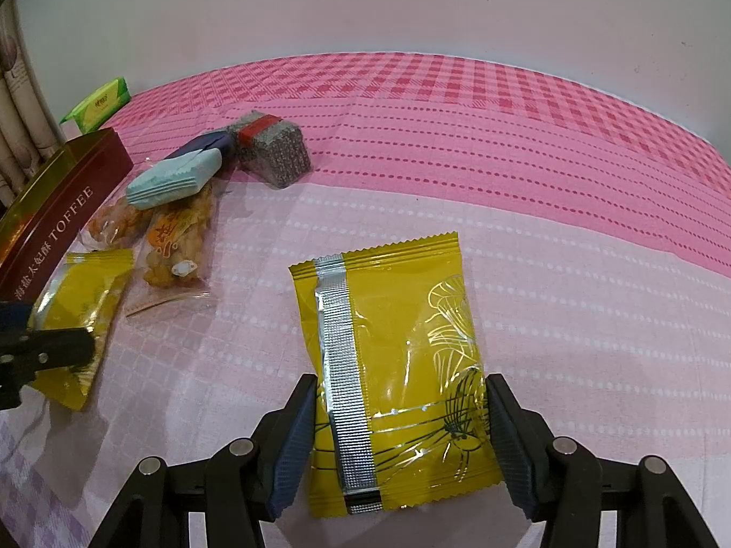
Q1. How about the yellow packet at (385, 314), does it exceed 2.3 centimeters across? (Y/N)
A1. Y

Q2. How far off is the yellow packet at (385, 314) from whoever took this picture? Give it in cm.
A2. The camera is 11.7 centimeters from the yellow packet at (385, 314).

